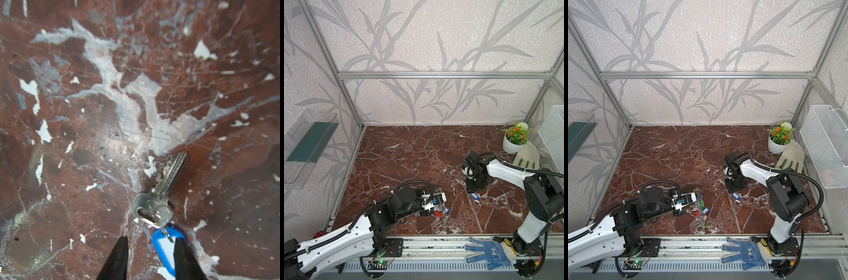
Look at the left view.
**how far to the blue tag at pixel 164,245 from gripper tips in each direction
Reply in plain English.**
To get to the blue tag at pixel 164,245: 0.5 in right, 0.7 in down and 0.5 in forward.

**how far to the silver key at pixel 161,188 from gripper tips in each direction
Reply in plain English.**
To get to the silver key at pixel 161,188: 0.3 in right, 1.0 in up and 0.6 in forward.

